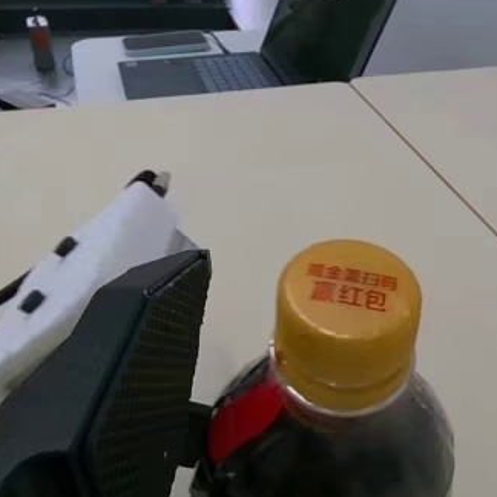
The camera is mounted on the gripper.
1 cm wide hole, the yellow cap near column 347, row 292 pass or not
No.
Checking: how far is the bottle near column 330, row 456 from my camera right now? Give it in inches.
Close to 5.0 in.
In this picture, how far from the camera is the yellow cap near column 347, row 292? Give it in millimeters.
That's 110 mm.
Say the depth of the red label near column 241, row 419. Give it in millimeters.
It's about 134 mm away.
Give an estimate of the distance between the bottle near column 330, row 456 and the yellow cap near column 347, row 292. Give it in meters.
They're about 0.040 m apart.
